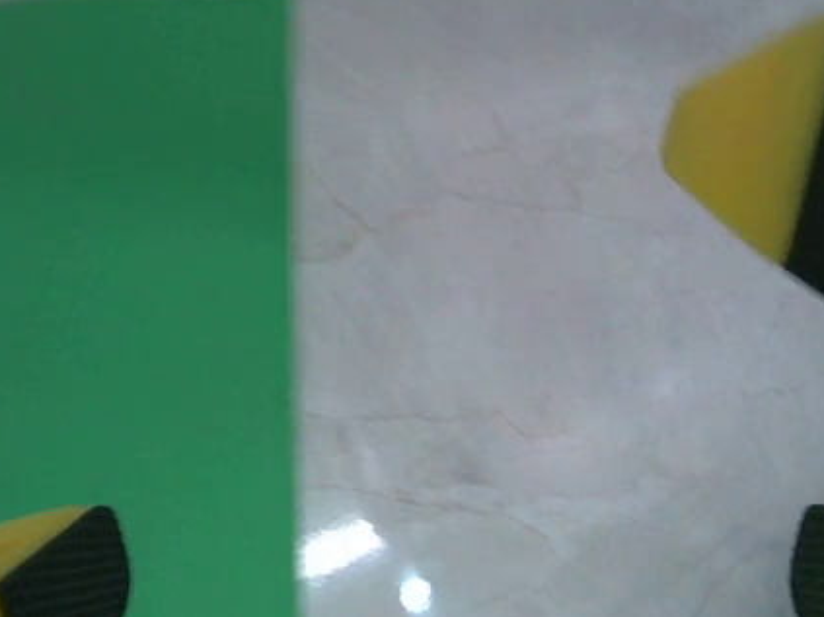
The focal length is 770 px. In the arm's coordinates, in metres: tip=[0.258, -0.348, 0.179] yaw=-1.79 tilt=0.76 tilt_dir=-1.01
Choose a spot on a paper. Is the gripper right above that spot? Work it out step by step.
Paper: at (121, 316)
Where the gripper would land: (151, 401)
Offset right in the image: about -0.008 m
Offset up in the image: about 0.026 m
Image right, in the arm's axes = (cos(yaw), sin(yaw)) = (cos(-1.79), sin(-1.79)) = (-0.217, -0.976)
Image up, in the arm's axes = (-sin(yaw), cos(yaw)) = (0.976, -0.217)
Move = offset right * image right + offset up * image up = -0.008 * (-0.217, -0.976) + 0.026 * (0.976, -0.217) = (0.027, 0.002) m
New position = tip + move = (0.258, -0.348) + (0.027, 0.002) = (0.285, -0.346) m
Length of the move = sqrt(0.027^2 + 0.002^2) = 0.027 m
Lined up (within 0.02 m)? 0.027 >= 0.02, so no
